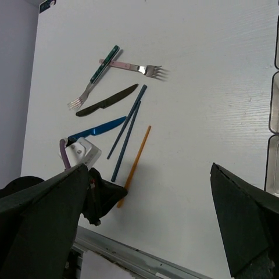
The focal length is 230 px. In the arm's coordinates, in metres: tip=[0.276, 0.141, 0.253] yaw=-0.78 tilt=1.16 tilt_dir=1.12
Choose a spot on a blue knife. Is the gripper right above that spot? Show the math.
Blue knife: at (98, 130)
Spot straight below the gripper: (249, 175)
Error right in the picture ≈ -0.345 m
Error up in the picture ≈ 0.110 m
Picture right, in the arm's axes = (cos(yaw), sin(yaw)) = (cos(-0.78), sin(-0.78)) = (0.711, -0.703)
Picture up, in the arm's axes = (-sin(yaw), cos(yaw)) = (0.703, 0.711)
Move = error right · picture right + error up · picture up = -0.345 · (0.711, -0.703) + 0.110 · (0.703, 0.711) = (-0.168, 0.321) m
New position = tip + move = (0.276, 0.141) + (-0.168, 0.321) = (0.108, 0.462) m
Length of the move = √((-0.168)² + 0.321²) = 0.362 m
Lined up (within 0.02 m)? 0.362 ≥ 0.02, so no
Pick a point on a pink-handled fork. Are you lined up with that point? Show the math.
Pink-handled fork: at (136, 67)
Spot straight below the gripper: (249, 175)
Error right in the picture ≈ -0.219 m
Error up in the picture ≈ 0.232 m
Picture right, in the arm's axes = (cos(yaw), sin(yaw)) = (cos(-0.78), sin(-0.78)) = (0.711, -0.703)
Picture up, in the arm's axes = (-sin(yaw), cos(yaw)) = (0.703, 0.711)
Move = error right · picture right + error up · picture up = -0.219 · (0.711, -0.703) + 0.232 · (0.703, 0.711) = (0.007, 0.319) m
New position = tip + move = (0.276, 0.141) + (0.007, 0.319) = (0.283, 0.460) m
Length of the move = √(0.007² + 0.319²) = 0.319 m
Lined up (within 0.02 m)? 0.319 ≥ 0.02, so no
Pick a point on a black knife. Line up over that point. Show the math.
Black knife: at (107, 100)
Spot straight below the gripper: (249, 175)
Error right in the picture ≈ -0.312 m
Error up in the picture ≈ 0.176 m
Picture right, in the arm's axes = (cos(yaw), sin(yaw)) = (cos(-0.78), sin(-0.78)) = (0.711, -0.703)
Picture up, in the arm's axes = (-sin(yaw), cos(yaw)) = (0.703, 0.711)
Move = error right · picture right + error up · picture up = -0.312 · (0.711, -0.703) + 0.176 · (0.703, 0.711) = (-0.098, 0.344) m
New position = tip + move = (0.276, 0.141) + (-0.098, 0.344) = (0.178, 0.485) m
Length of the move = √((-0.098)² + 0.344²) = 0.358 m
Lined up before the move (within 0.02 m)? 0.358 ≥ 0.02, so no
